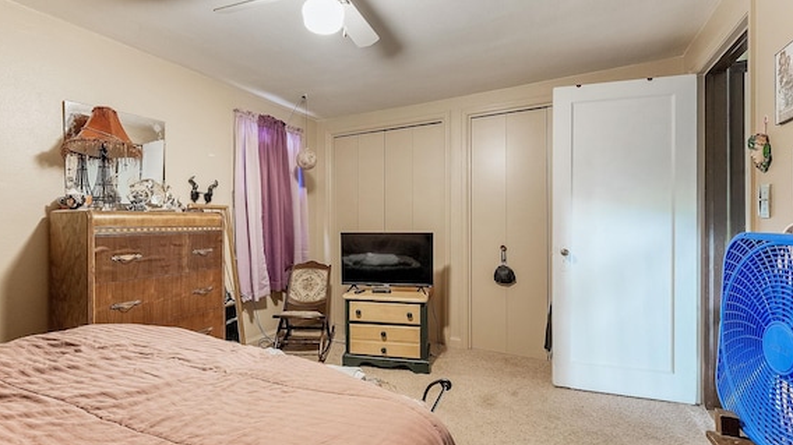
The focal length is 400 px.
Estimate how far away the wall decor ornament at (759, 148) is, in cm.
163.2
